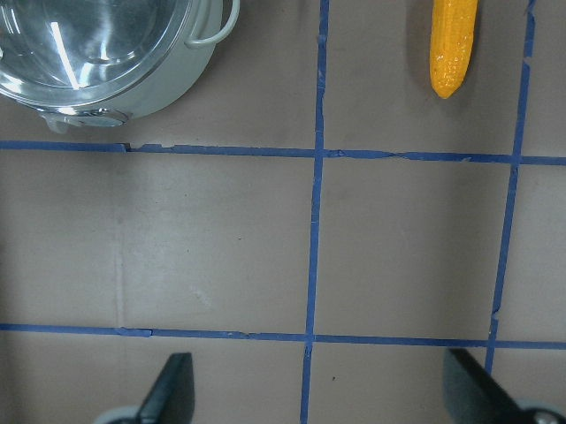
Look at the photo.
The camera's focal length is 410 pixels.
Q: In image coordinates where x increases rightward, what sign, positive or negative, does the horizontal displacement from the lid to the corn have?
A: positive
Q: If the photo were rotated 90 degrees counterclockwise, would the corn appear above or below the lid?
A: above
